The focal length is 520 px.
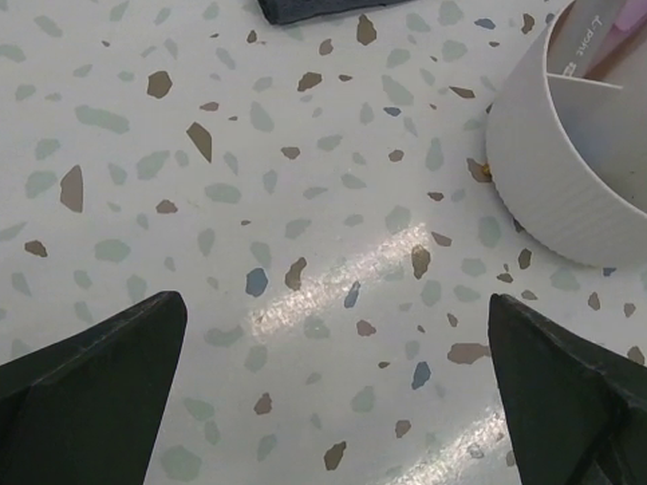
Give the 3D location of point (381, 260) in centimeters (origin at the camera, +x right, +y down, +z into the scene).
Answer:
(3.4, 1.0, 30.3)

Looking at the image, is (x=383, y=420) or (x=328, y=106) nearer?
(x=383, y=420)

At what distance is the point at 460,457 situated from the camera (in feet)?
0.909

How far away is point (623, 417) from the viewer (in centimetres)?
7.2

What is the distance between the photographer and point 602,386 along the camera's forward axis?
0.080 metres

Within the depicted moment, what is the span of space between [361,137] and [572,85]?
12.8cm

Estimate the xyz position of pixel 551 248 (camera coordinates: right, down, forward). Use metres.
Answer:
(0.133, 0.004, 0.296)

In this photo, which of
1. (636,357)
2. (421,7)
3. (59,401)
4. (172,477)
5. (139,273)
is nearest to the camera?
(59,401)

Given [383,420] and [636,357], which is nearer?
[383,420]

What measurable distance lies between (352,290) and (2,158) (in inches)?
8.02

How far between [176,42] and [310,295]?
17.9cm

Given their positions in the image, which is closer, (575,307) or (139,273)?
(139,273)

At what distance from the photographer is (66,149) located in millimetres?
298

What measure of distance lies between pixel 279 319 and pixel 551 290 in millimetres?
165

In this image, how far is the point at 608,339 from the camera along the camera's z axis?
0.307 metres

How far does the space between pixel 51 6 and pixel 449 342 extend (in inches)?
12.28

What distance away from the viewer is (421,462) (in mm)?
274

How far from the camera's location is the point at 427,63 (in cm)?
34.7

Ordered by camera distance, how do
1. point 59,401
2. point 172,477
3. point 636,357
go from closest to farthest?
point 59,401 < point 172,477 < point 636,357

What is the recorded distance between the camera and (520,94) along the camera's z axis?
0.868 ft

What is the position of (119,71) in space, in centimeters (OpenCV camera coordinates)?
(-12.1, -10.2, 31.5)

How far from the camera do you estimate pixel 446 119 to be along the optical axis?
33.6 cm

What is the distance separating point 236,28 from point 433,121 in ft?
0.461
